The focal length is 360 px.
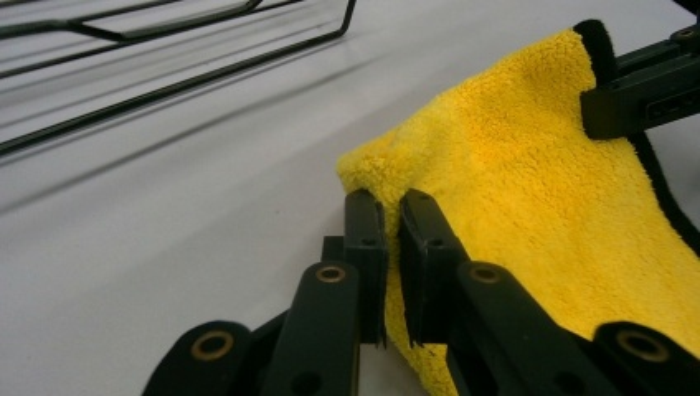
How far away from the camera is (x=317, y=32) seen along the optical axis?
218 mm

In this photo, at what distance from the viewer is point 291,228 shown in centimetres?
15.2

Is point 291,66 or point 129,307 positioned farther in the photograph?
point 291,66

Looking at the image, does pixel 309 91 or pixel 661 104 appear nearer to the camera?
pixel 661 104

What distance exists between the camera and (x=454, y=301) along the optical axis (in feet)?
0.225

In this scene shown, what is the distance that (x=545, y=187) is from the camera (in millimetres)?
160

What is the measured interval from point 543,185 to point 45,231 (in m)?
0.203

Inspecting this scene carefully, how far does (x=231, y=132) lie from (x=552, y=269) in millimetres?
155

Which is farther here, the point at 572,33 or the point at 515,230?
the point at 515,230

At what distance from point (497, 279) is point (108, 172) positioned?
0.505 ft

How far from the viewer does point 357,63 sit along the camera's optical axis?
0.696ft

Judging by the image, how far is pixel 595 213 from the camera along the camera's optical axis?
159 mm

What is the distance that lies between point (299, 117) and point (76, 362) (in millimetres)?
132

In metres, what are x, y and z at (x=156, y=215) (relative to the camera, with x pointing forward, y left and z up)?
(0.143, 0.078, -0.007)

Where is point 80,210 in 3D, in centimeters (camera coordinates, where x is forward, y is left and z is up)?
(13.8, 10.5, -0.5)

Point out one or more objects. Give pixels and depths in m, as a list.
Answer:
- towel (529, 190): 0.161 m

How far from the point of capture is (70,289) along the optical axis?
124mm

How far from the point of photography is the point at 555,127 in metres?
0.157
